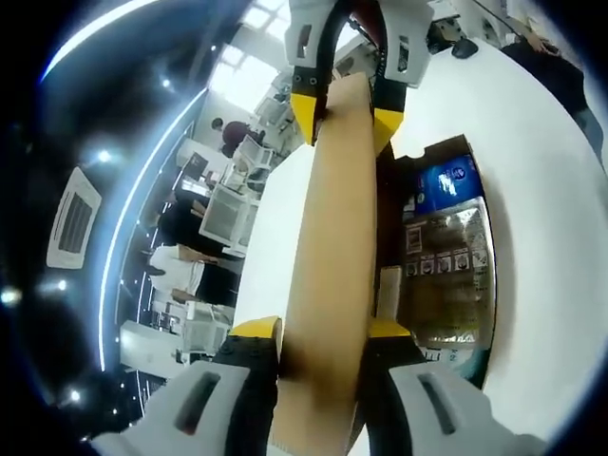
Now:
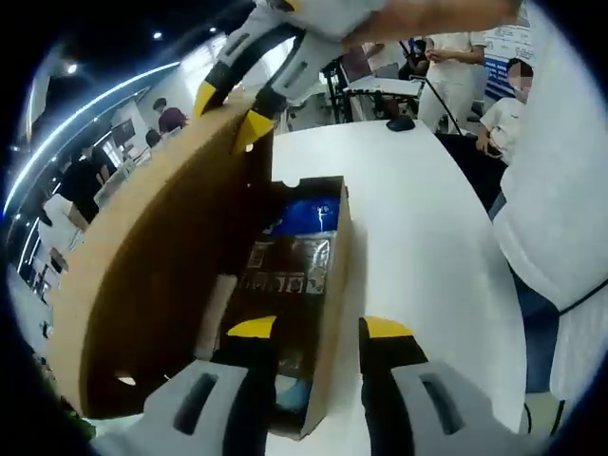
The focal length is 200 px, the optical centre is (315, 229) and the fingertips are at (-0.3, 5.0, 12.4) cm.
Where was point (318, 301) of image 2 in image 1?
[485, 273]
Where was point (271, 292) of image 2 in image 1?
[440, 274]
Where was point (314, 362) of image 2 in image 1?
[492, 332]
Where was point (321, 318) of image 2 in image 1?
[490, 289]
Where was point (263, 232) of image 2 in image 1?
[404, 210]
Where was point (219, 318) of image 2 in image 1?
[395, 313]
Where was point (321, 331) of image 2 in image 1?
[491, 301]
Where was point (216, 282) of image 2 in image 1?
[380, 279]
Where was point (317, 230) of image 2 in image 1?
[463, 199]
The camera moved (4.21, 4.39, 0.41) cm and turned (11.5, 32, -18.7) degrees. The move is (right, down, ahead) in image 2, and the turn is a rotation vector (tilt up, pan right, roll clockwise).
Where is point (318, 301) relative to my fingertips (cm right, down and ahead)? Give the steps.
Match in image 1: (485, 273)
Lens distortion: too large to triangulate
Depth ≈ 17.6 cm
Right of the camera ≈ 0.3 cm
Down from the camera ≈ 6.6 cm
Offset = (right, down, depth) - fingertips = (0.3, 6.6, 17.6) - (-0.3, 5.0, 12.4) = (0.6, 1.6, 5.2) cm
Would the fingertips close on that exact spot? no
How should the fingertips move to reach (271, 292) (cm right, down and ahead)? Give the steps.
Match in image 1: (440, 274)
Lens distortion: too large to triangulate
Depth ≈ 19.5 cm
Right of the camera ≈ -4.6 cm
Down from the camera ≈ 6.4 cm
Offset = (right, down, depth) - fingertips = (-4.6, 6.4, 19.5) - (-0.3, 5.0, 12.4) = (-4.3, 1.4, 7.1) cm
Would the fingertips close on that exact spot? no
